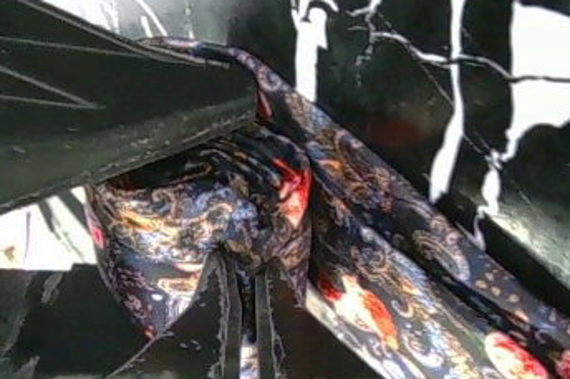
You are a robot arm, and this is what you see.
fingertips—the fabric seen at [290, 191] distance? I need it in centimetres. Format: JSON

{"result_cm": 2.3}

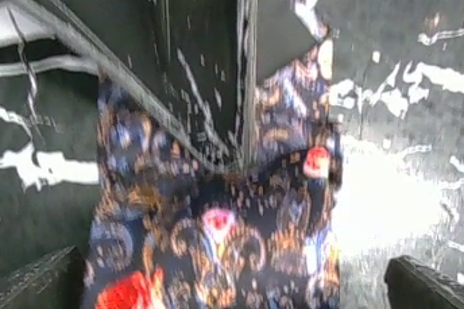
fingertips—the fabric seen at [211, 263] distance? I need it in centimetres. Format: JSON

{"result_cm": 2.1}

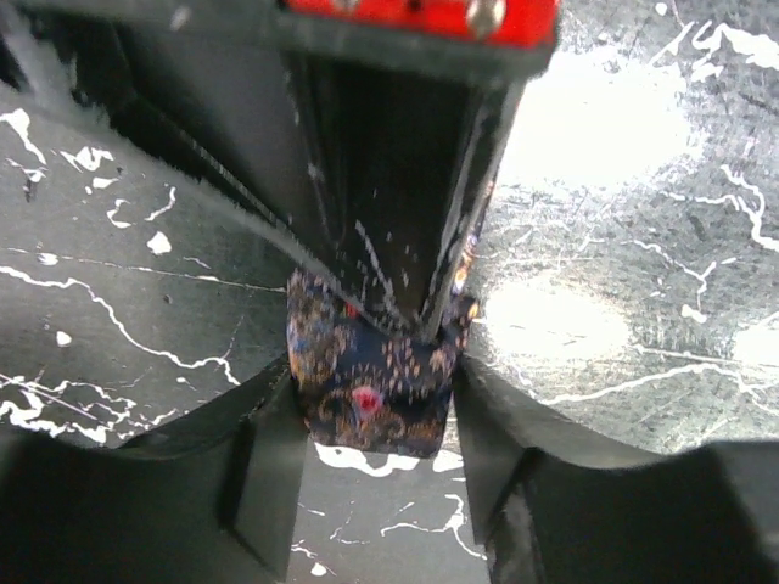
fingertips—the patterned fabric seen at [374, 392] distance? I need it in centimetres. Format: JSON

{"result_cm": 3.3}

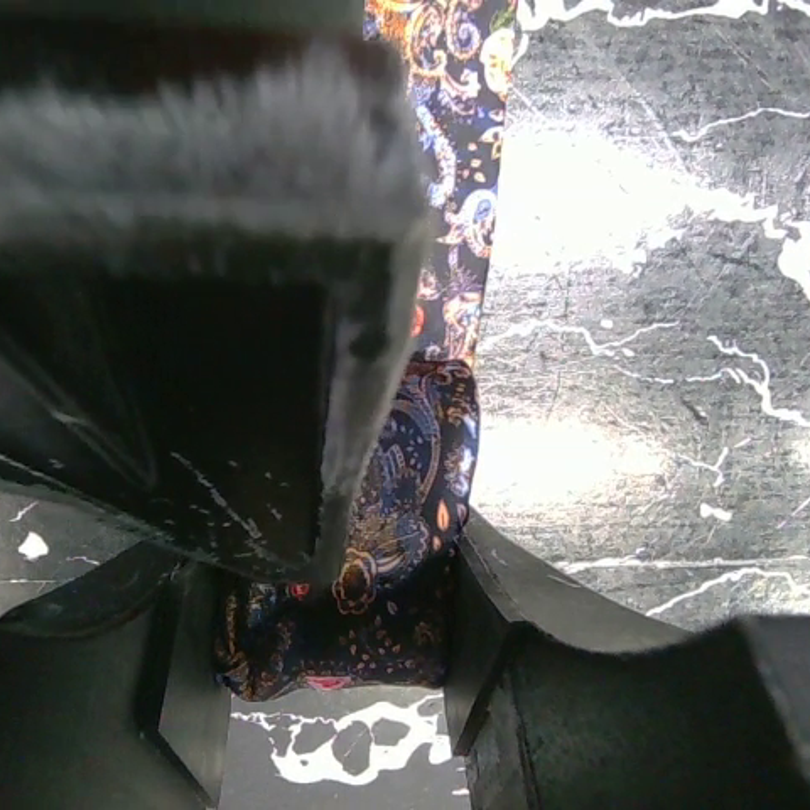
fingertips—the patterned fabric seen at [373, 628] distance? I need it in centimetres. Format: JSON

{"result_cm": 4.6}

